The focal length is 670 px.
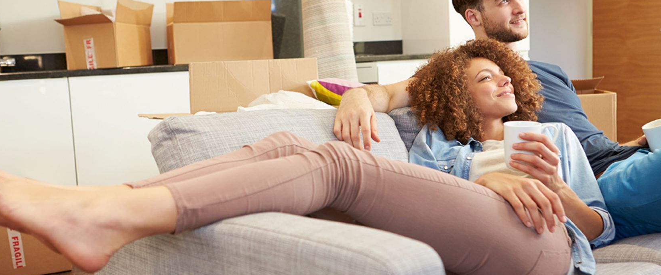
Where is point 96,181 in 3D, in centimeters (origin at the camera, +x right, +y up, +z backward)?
(-113, -21, -320)

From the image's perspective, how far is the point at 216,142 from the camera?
1.45 meters

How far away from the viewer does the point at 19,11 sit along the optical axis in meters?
3.58

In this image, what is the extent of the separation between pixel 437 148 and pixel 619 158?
50 cm

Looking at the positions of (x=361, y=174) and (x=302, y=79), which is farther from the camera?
(x=302, y=79)

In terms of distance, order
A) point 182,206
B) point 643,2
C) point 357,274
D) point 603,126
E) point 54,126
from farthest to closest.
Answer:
point 643,2, point 54,126, point 603,126, point 182,206, point 357,274

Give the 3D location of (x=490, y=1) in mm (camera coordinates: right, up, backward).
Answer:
(527, 447, -2200)

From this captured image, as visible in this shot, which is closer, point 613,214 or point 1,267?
point 613,214

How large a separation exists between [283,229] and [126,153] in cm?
243

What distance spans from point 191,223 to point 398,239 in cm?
34

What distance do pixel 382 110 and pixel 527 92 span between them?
39 centimetres

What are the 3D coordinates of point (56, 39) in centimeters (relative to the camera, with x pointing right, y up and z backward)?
(-150, 54, -364)

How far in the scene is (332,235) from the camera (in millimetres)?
902

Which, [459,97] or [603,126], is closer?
[459,97]

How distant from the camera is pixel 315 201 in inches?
43.2

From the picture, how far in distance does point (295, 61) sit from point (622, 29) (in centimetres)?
376

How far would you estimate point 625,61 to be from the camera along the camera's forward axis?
5096 millimetres

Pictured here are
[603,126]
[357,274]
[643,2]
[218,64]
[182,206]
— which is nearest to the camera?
[357,274]

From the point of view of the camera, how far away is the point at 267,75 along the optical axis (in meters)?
2.18

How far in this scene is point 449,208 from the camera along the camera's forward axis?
3.72 feet

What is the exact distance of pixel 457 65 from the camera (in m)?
1.78

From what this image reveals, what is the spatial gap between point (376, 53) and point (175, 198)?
11.5 ft

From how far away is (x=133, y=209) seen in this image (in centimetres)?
98
